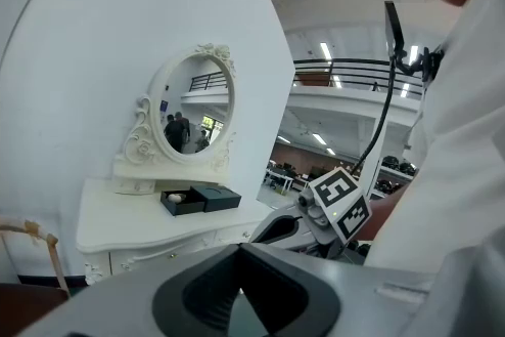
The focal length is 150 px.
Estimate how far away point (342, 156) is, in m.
5.730
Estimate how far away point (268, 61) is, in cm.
120.3
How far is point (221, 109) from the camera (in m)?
1.085
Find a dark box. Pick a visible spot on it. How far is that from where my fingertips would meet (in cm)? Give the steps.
Where the fingertips would meet: at (243, 243), depth ~ 11.0 cm
Dark box: at (192, 205), depth ~ 70.2 cm
Ahead = object depth - fingertip depth = 70.2 - 11.0 = 59.2 cm
Right of the fingertips ~ -19.7 cm
Down from the fingertips ~ 10.0 cm
Distance = sqrt(ahead**2 + right**2 + down**2) = sqrt(59.2**2 + (-19.7)**2 + 10.0**2) = 63.2 cm
